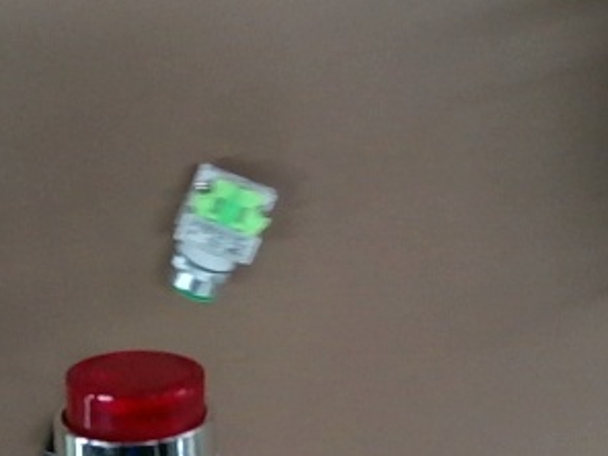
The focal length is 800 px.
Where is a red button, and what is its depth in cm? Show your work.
Pixel: (130, 395)
Endpoints: (68, 396), (204, 396)
Size in the image = 204 - 68 = 136 px
Physical size ≈ 2.3 cm
Depth = focal length · physical size / size in the image = 800 · 2.3 / 136 = 13.5 cm
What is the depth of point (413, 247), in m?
0.404
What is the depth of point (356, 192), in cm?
39.1
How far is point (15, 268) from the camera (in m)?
0.412
